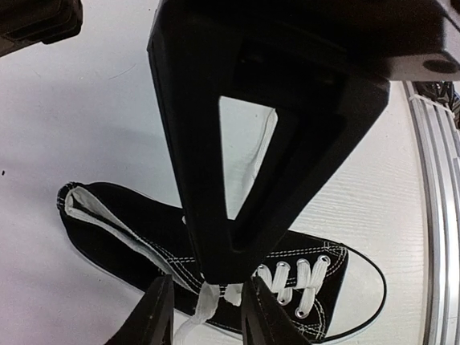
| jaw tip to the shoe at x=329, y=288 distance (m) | 0.113 |
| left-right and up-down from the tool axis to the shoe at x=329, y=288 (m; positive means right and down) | (0.081, 0.069) |
